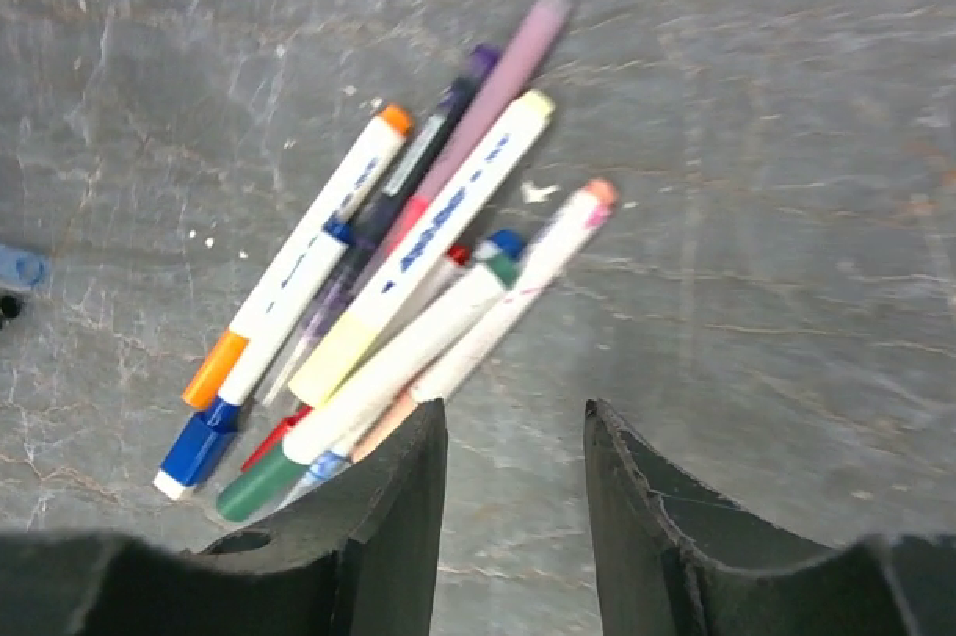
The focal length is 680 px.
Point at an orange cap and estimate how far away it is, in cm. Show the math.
Pixel: (223, 356)
Endpoints: (192, 405), (237, 334)
Apparent size = sqrt((237 - 192)^2 + (405 - 334)^2) = 84 px
True size: about 2.9 cm
Distance from the camera = focal length * true size / apparent size = 680 * 2.9 / 84 = 23.5 cm
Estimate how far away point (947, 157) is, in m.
0.213
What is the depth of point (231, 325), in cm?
22.9
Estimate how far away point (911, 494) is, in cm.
21.3
